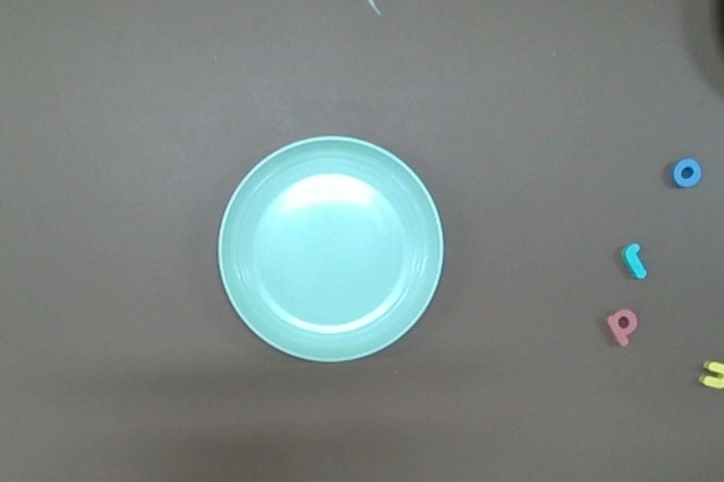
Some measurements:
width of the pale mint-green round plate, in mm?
198

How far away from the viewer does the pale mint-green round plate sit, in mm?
558

